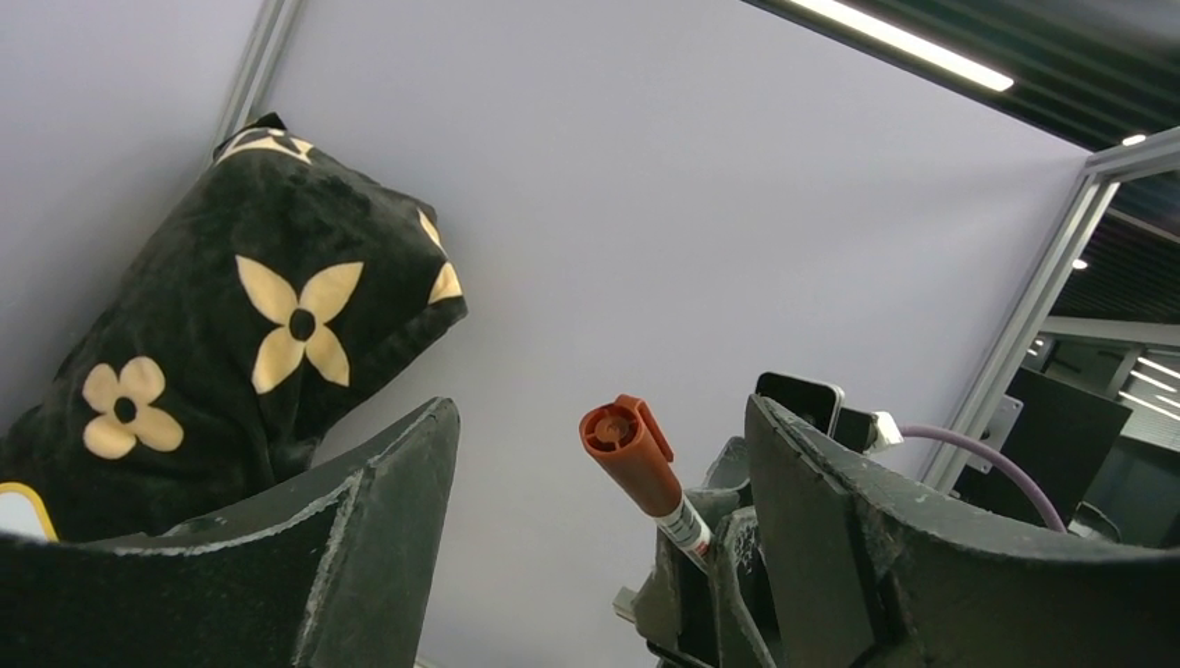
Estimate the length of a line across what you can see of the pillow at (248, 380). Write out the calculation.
Real span: about 26.6 cm
Edge pixels: (121, 283), (322, 437)
Span in pixels = sqrt((322 - 121)^2 + (437 - 283)^2) = 253 px
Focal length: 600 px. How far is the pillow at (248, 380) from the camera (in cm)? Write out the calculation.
Depth = focal length * real span / span in pixels = 600 * 26.6 / 253 = 63.1 cm
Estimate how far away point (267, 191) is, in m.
0.640
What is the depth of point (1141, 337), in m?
4.665
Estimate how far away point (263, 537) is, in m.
0.065
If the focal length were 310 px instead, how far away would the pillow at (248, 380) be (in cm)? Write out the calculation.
Depth = focal length * real span / span in pixels = 310 * 26.6 / 253 = 32.6 cm
